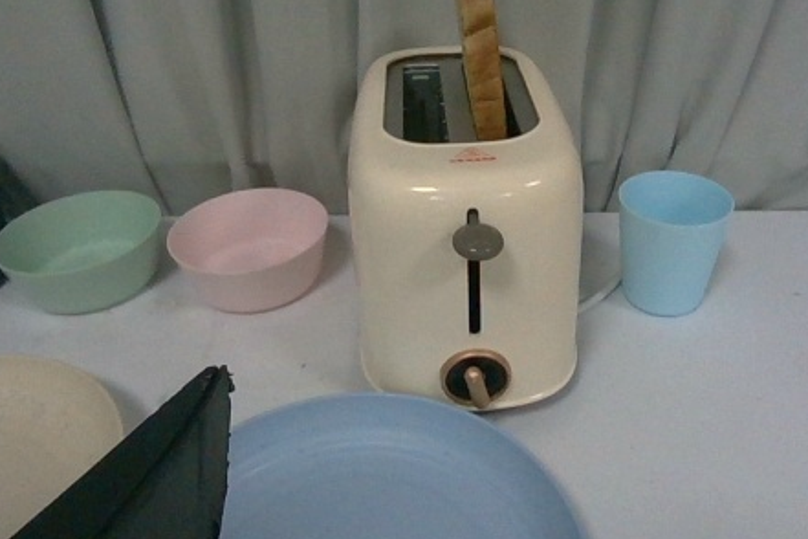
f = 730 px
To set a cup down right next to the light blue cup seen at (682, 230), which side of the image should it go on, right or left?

right

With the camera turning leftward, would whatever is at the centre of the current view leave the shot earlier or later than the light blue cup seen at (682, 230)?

later

